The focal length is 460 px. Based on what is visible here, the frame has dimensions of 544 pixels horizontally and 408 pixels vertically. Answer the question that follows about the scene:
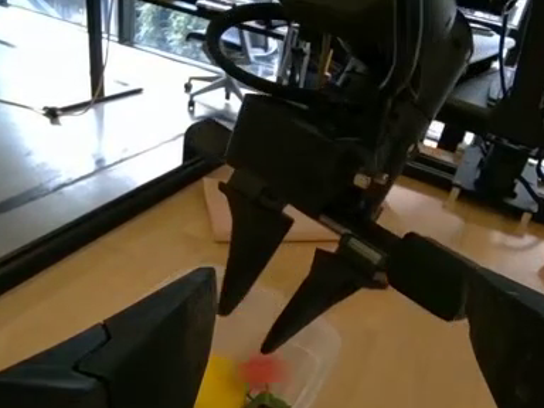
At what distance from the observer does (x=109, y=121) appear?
2610mm

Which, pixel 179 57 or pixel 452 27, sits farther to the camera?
pixel 179 57

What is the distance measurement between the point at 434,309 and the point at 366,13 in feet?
0.43

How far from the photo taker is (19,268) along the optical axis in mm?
393

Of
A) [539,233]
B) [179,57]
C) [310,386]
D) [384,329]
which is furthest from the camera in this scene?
[179,57]

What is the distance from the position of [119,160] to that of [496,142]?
193.3cm

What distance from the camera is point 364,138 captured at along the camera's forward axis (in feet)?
0.63

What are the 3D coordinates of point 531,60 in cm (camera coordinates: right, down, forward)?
(30.8, -17.0, 52.5)

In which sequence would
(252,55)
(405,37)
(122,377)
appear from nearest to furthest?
(122,377) → (405,37) → (252,55)

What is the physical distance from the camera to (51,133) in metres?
2.38

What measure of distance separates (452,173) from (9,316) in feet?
2.02

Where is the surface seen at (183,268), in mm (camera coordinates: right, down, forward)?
(-84, 62, 445)

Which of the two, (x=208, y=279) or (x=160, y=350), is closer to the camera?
(x=160, y=350)

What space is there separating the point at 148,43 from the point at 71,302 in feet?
11.29

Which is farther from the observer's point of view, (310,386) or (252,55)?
(252,55)

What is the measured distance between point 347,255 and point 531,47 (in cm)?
43.8

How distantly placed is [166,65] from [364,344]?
345.0cm

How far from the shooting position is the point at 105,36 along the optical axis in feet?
9.46

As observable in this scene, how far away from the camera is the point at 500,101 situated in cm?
60.5

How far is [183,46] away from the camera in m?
3.41

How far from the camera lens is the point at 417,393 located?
0.36 m

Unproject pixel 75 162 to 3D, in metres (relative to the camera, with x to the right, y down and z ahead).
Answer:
(-0.905, -0.193, 2.179)

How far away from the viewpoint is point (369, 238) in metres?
0.23
